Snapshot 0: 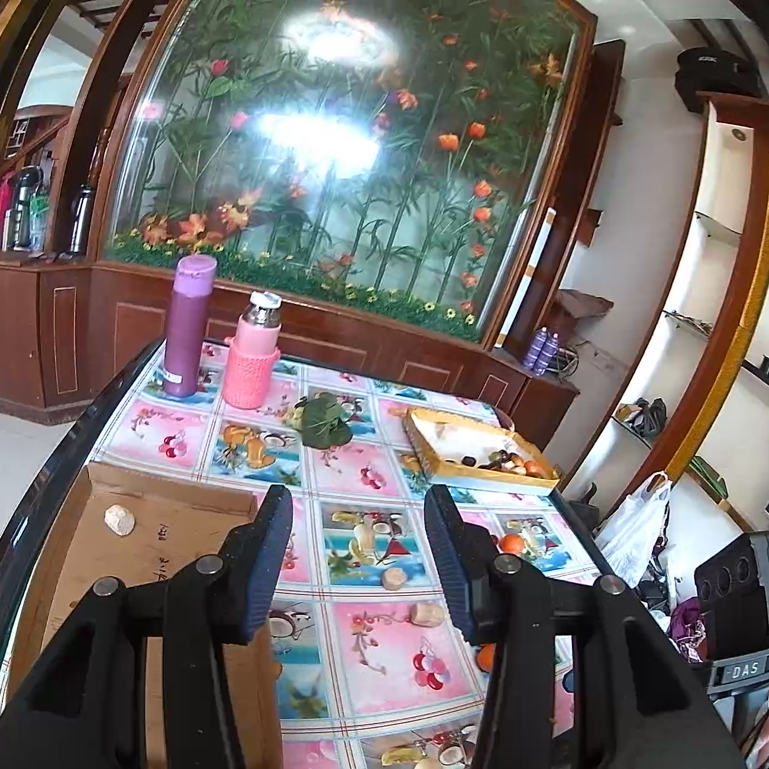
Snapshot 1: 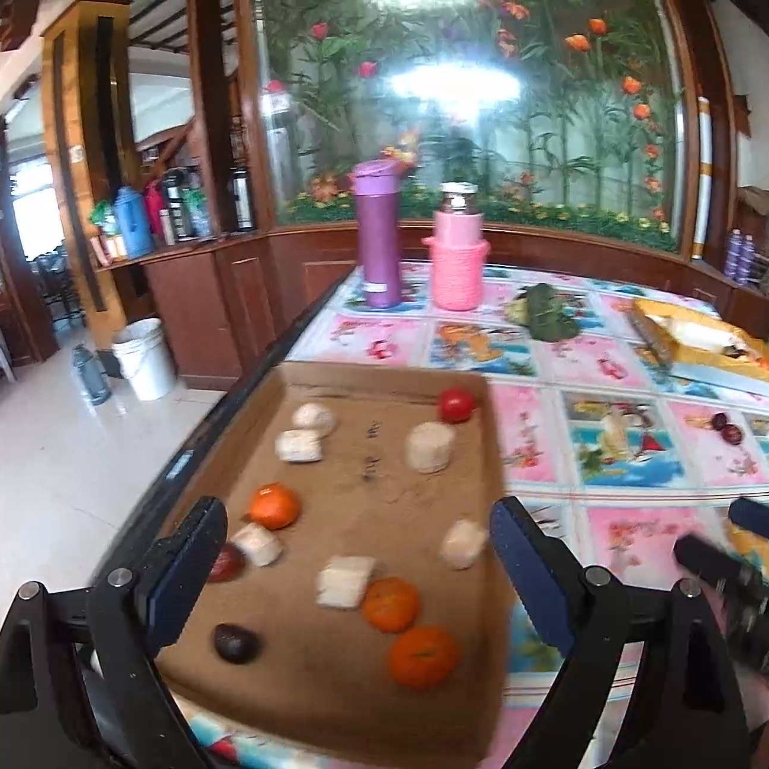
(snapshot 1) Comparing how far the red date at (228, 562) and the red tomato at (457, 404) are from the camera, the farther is the red tomato.
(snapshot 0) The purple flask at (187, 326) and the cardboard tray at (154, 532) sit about 31.5 centimetres from each other.
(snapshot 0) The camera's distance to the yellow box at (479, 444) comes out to 74.6 centimetres.
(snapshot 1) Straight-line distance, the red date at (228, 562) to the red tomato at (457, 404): 22.3 centimetres.
